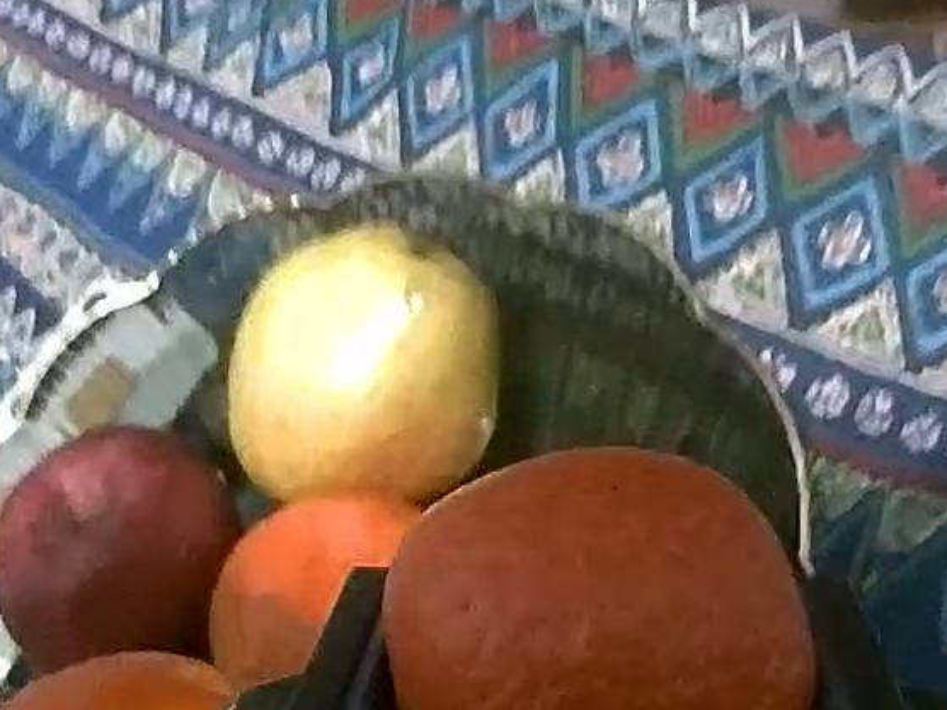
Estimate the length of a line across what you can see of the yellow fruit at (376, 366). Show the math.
Physical size ≈ 6.8 cm
Endpoints: (227, 366), (499, 366)
Size in the image = 499 - 227 = 272 px
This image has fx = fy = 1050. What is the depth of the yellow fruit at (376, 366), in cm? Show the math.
Distance = focal length * physical size / size in the image = 1050 * 6.8 / 272 = 26.2 cm
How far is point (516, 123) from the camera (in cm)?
32.4
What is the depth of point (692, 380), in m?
0.24
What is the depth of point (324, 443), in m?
0.24
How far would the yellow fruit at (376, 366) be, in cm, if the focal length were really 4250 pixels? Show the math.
Distance = focal length * physical size / size in the image = 4250 * 6.8 / 272 = 106.2 cm
